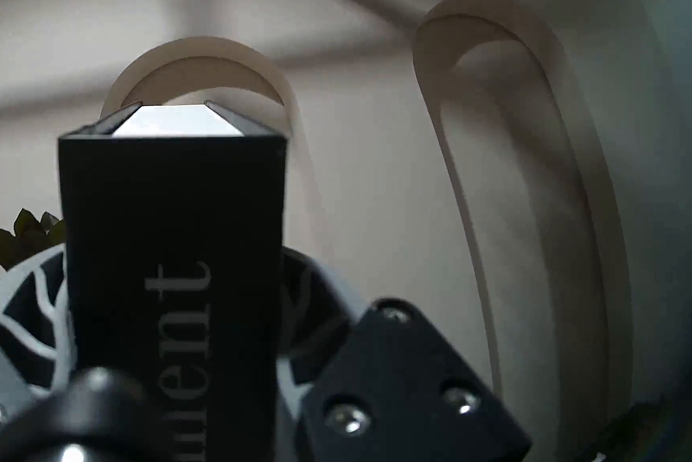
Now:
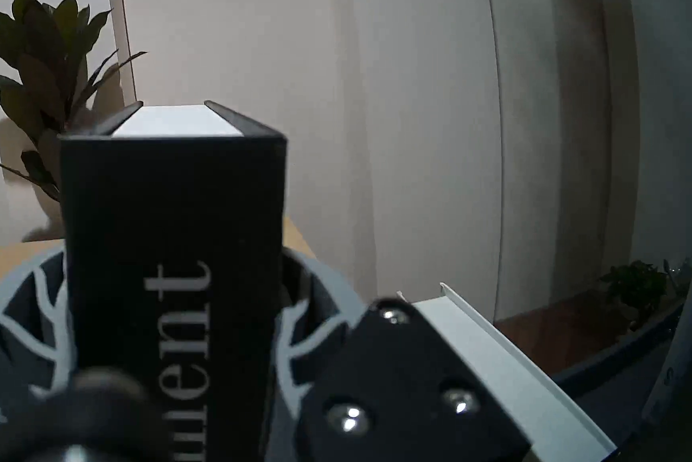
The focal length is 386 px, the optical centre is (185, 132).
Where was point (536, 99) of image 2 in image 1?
[521, 280]
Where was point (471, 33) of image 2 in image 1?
[441, 232]
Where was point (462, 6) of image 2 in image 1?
[429, 208]
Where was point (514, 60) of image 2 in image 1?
[493, 246]
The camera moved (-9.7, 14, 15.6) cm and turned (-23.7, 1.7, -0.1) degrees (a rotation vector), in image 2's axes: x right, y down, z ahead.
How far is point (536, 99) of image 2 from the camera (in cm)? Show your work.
Same point in image 1: (521, 280)
Lens distortion: too large to triangulate
Depth ≈ 142.0 cm
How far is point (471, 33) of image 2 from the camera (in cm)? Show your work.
Same point in image 1: (441, 232)
Lens distortion: too large to triangulate
Depth ≈ 124.0 cm
